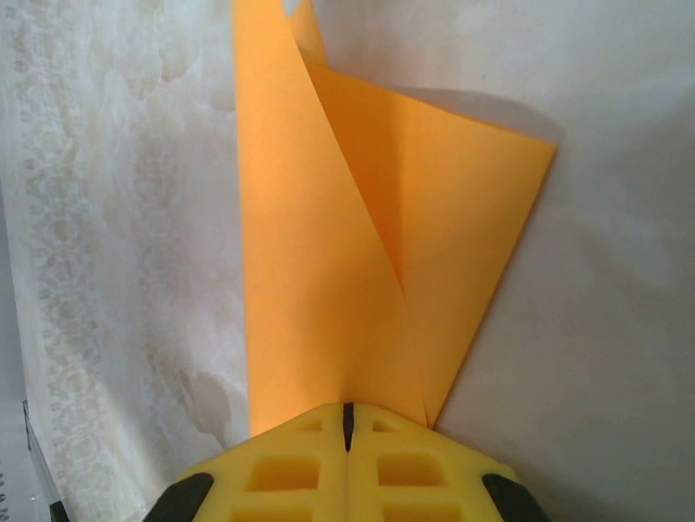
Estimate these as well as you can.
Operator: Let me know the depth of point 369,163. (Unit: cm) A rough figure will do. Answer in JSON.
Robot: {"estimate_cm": 8}
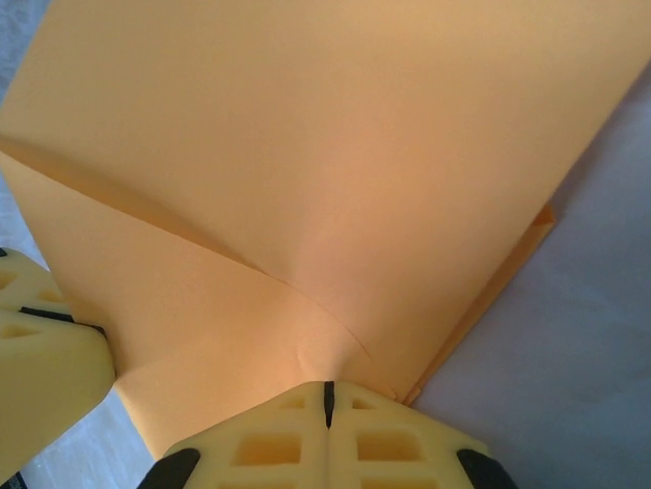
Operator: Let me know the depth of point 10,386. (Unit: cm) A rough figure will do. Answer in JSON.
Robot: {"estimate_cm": 7}
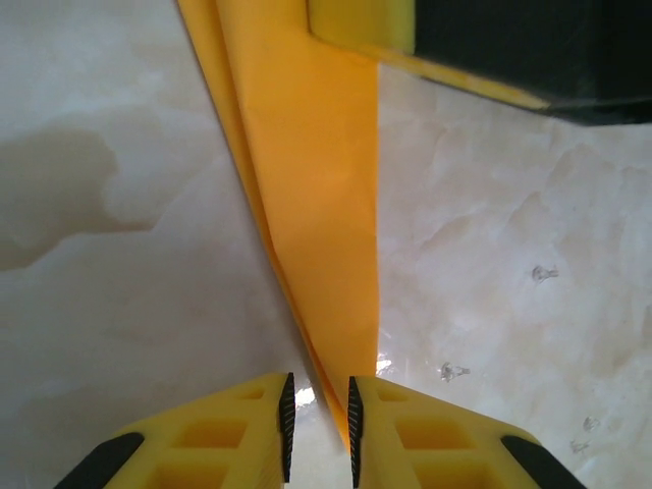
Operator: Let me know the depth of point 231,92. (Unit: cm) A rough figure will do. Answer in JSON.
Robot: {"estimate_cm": 10}
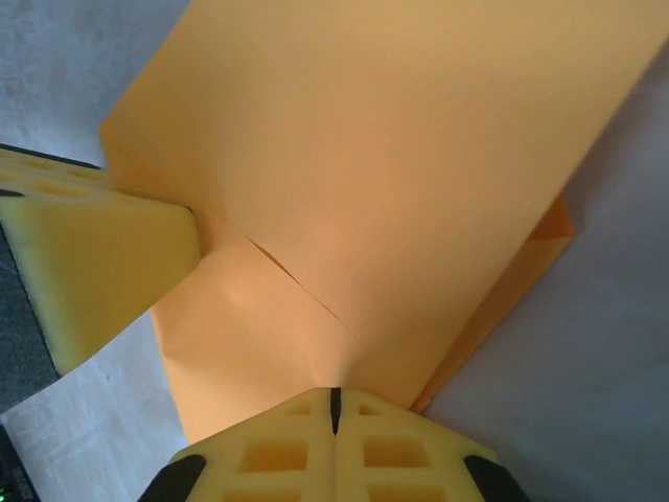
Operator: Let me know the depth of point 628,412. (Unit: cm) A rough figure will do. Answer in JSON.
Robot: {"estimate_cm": 6}
